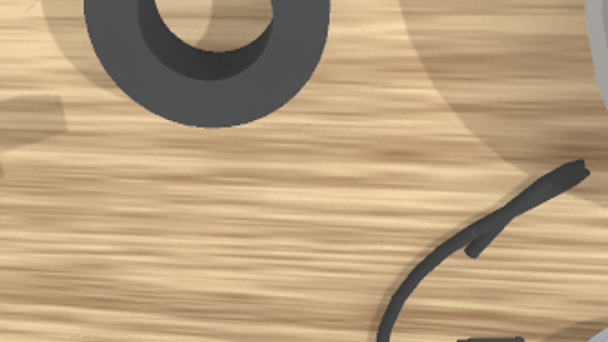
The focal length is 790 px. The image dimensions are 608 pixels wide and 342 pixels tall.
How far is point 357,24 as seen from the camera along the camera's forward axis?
20.5 cm

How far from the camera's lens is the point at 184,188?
0.231 metres

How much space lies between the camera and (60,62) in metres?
0.212

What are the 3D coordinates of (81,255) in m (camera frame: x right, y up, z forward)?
(-0.071, -0.027, 0.245)

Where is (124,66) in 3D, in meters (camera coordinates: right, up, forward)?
(-0.044, 0.026, 0.192)

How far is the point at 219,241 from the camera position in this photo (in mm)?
240

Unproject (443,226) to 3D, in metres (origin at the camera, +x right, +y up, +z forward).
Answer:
(0.040, -0.016, 0.234)

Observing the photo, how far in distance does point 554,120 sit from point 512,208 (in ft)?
0.087

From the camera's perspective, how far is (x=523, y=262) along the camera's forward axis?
23.9 centimetres

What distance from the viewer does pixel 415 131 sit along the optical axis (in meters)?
0.219

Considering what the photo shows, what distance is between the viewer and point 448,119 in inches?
8.54

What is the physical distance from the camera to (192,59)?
202 millimetres

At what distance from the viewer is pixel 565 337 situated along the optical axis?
25.3 centimetres
